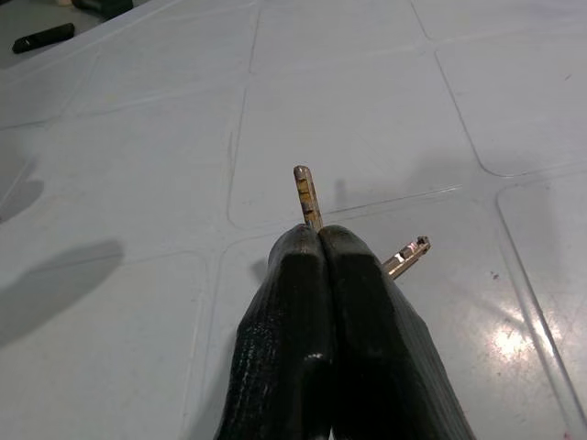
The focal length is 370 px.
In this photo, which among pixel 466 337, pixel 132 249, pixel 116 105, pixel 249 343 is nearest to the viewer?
pixel 249 343

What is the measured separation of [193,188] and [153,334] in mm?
68

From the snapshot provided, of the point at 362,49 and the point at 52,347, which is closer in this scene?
the point at 52,347

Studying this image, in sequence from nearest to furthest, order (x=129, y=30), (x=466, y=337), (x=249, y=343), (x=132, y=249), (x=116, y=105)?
(x=249, y=343) → (x=466, y=337) → (x=132, y=249) → (x=116, y=105) → (x=129, y=30)

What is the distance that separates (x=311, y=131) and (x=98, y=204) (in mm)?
105

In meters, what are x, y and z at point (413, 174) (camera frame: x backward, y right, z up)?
(-0.157, 0.050, 0.017)

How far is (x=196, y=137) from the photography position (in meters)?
0.191

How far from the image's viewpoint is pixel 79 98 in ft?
0.749

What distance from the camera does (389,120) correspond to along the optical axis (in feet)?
0.593

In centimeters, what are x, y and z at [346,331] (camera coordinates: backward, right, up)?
(-6.2, 0.9, -1.9)

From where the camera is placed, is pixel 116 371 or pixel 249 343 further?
pixel 116 371

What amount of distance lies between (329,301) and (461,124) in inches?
5.54

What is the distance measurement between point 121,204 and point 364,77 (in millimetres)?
144

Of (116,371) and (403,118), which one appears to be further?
(403,118)

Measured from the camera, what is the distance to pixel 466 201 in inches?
5.70

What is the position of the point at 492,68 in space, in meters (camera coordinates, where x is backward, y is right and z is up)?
(-0.199, 0.106, 0.079)

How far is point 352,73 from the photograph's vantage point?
0.211 meters

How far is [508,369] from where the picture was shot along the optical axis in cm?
10.5

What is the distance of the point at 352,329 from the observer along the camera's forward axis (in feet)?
0.202

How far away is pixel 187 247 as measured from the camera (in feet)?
0.483

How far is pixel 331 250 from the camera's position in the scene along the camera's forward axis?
84 millimetres

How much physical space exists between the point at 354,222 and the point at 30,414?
4.85 inches

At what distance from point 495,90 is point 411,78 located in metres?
0.042
